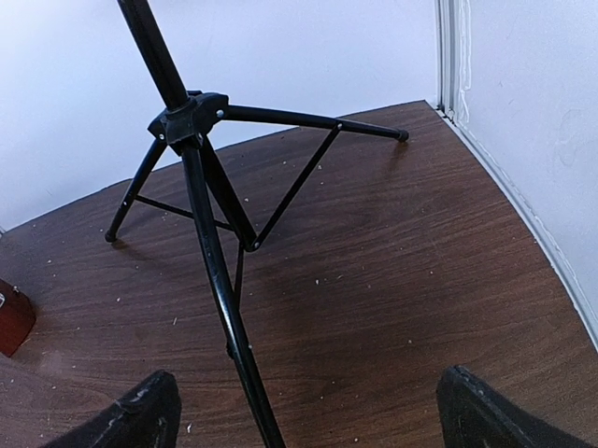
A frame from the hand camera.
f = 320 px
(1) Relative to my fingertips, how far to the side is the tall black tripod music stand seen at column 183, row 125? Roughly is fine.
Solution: The lateral move that lines the hand up with the tall black tripod music stand seen at column 183, row 125 is 9 centimetres to the left.
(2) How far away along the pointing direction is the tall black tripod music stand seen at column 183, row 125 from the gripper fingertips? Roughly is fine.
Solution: The fingertips would come level with the tall black tripod music stand seen at column 183, row 125 after a forward move of 15 centimetres.
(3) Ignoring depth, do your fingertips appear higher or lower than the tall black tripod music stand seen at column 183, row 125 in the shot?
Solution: In the shot, the fingertips appear lower than the tall black tripod music stand seen at column 183, row 125.
